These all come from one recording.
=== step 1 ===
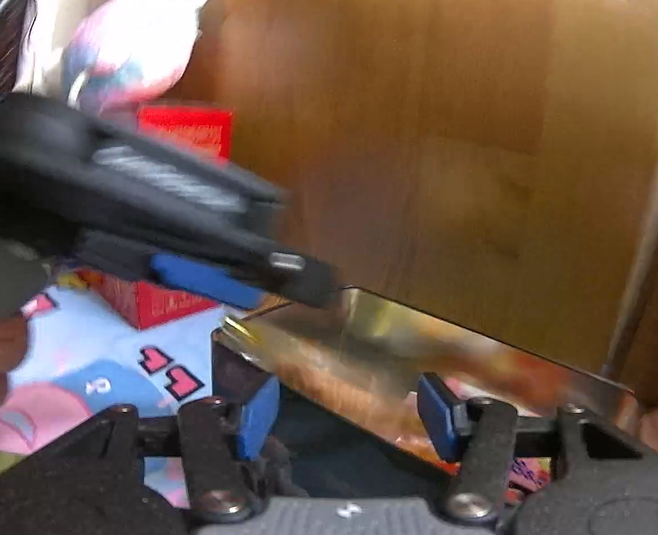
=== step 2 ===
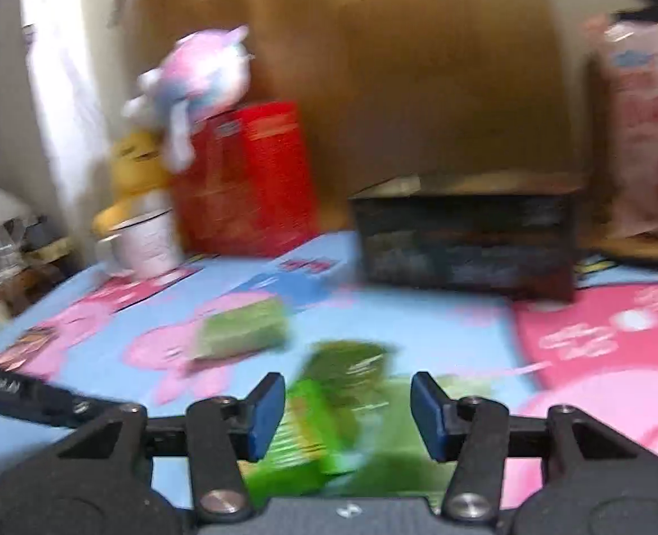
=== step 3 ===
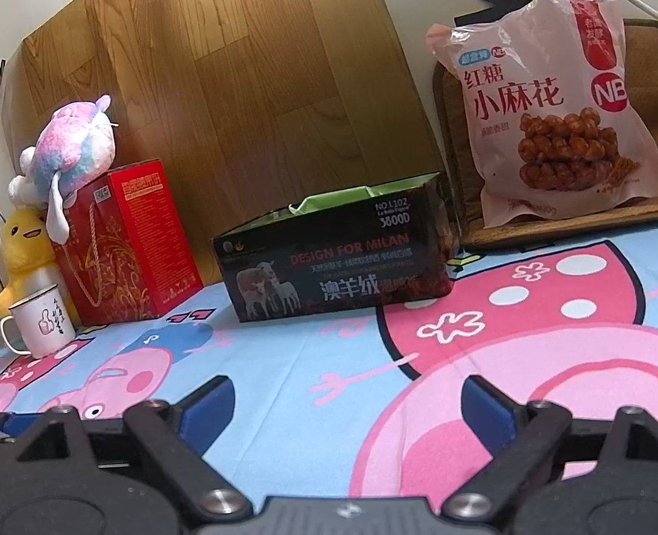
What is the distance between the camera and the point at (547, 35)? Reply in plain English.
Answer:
0.332 metres, roughly.
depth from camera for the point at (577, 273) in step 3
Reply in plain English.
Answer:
The point at (577, 273) in step 3 sits about 0.256 metres away.
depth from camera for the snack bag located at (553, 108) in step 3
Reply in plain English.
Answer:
The depth is 0.340 metres.
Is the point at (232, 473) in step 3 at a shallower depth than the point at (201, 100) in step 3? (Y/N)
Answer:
Y
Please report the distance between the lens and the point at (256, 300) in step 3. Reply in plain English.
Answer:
The point at (256, 300) in step 3 sits about 0.366 metres away.
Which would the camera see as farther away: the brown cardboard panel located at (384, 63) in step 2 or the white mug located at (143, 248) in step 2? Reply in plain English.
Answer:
That's the white mug.
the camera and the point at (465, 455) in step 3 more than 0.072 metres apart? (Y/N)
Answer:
Y
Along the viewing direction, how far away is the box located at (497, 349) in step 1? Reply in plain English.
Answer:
About 0.219 metres from the camera.
